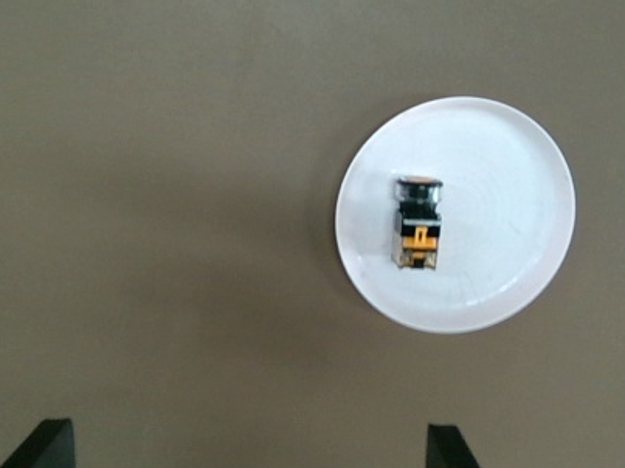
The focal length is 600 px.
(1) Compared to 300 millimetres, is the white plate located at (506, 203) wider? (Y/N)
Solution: N
